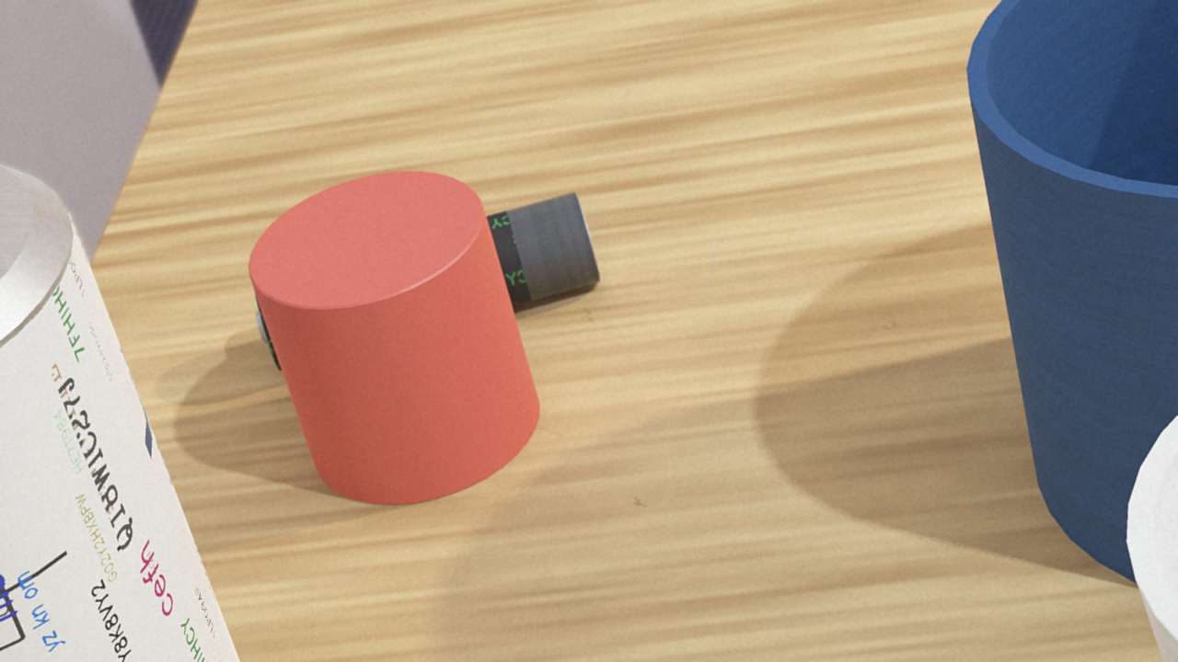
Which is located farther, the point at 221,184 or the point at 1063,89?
the point at 221,184

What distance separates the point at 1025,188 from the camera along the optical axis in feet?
1.465

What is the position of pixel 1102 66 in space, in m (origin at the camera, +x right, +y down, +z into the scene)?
(0.086, -0.044, 0.501)

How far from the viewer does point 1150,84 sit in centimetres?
50.7

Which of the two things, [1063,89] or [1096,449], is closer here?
[1096,449]

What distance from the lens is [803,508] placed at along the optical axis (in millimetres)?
512

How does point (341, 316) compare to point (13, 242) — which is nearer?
point (13, 242)

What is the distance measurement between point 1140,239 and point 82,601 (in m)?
0.159

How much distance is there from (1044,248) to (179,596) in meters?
0.138

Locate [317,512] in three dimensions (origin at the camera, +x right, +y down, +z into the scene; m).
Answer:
(-0.049, 0.033, 0.542)

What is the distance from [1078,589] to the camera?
0.479m

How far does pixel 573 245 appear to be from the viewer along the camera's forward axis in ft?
1.878

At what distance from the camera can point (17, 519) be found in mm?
393

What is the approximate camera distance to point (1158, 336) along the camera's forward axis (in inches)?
17.40

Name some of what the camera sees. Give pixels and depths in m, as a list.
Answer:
- cylinder (396, 336): 0.518 m

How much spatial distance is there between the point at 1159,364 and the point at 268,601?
0.547ft

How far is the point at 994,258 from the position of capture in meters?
0.561
